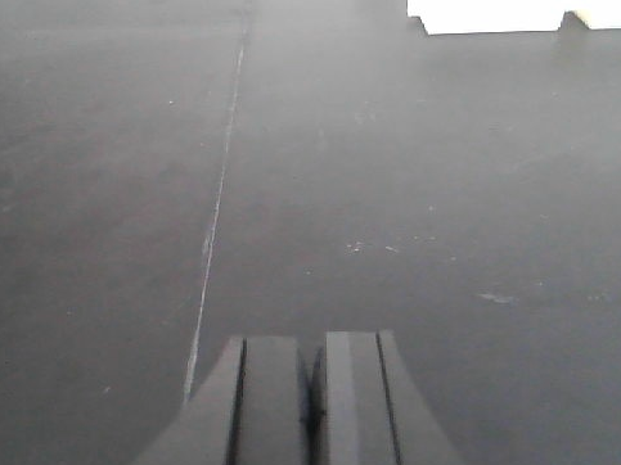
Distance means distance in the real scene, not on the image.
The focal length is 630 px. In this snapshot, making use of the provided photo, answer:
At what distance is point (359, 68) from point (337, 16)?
0.145 m

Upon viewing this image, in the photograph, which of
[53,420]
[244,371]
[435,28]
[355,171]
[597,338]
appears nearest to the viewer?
[244,371]

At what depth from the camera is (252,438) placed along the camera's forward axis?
8.8 cm

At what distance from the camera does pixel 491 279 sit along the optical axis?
12.98 inches

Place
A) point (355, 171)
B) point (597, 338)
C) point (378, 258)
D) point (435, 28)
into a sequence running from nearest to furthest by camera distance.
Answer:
point (597, 338) → point (378, 258) → point (355, 171) → point (435, 28)

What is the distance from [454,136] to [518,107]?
0.238ft

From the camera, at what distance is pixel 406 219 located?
1.222 ft

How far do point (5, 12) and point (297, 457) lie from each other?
0.732 metres

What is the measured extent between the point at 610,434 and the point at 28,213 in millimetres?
325

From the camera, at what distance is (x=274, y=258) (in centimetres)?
34.4

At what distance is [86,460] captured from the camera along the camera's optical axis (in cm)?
24.8

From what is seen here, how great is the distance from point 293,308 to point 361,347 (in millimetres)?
209

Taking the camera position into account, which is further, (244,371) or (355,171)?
(355,171)

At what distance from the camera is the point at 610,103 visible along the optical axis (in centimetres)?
49.0

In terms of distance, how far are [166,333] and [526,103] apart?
1.106 ft

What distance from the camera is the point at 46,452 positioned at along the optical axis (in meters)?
0.251

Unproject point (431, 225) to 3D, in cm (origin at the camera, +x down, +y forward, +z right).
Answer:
(-0.4, 36.6, 7.0)

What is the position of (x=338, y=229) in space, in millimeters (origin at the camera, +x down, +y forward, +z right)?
(-2, 365, 16)

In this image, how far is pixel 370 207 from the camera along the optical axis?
15.02 inches

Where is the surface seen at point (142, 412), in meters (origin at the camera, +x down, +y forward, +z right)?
(0.074, 0.264, -0.069)

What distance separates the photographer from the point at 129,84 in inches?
20.83

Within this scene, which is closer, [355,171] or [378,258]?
[378,258]

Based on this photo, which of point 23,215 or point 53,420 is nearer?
point 53,420
